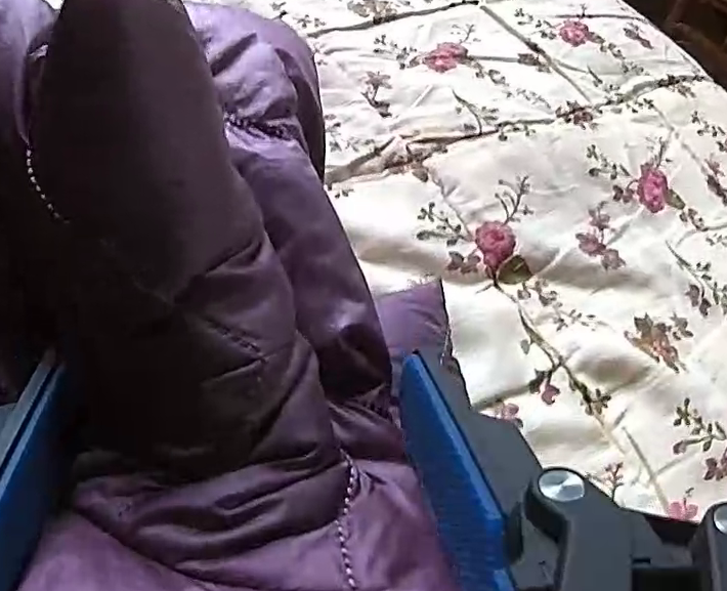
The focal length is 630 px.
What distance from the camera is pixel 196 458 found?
4.20 inches

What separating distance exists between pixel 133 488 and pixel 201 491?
1.3 cm

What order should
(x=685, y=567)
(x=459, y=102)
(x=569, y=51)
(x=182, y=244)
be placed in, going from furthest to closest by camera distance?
(x=569, y=51), (x=459, y=102), (x=182, y=244), (x=685, y=567)

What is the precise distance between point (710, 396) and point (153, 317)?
196mm

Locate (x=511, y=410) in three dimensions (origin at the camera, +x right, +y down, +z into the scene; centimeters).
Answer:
(4.6, 3.6, 18.8)

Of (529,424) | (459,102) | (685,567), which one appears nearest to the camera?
(685,567)

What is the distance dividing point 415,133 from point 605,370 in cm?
12.2

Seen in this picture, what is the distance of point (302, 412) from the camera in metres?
0.112

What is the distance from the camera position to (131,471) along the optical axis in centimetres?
10.7

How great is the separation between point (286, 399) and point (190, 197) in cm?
4.0

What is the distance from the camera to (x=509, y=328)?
206mm

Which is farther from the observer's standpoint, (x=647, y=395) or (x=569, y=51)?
(x=569, y=51)

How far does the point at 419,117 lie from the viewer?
259mm

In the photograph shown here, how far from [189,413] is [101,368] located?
0.058 ft

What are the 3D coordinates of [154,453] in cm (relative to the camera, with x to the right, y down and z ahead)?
(-3.7, 2.9, 10.7)

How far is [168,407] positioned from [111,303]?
21 millimetres

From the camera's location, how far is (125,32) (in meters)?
0.086

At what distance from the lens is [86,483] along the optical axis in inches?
4.07

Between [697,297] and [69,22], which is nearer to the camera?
[69,22]

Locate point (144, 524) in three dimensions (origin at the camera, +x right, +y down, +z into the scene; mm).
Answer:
(-36, 41, 100)

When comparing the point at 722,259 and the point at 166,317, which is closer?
the point at 166,317

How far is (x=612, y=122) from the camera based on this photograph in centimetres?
28.5

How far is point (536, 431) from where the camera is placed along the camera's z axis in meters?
0.185
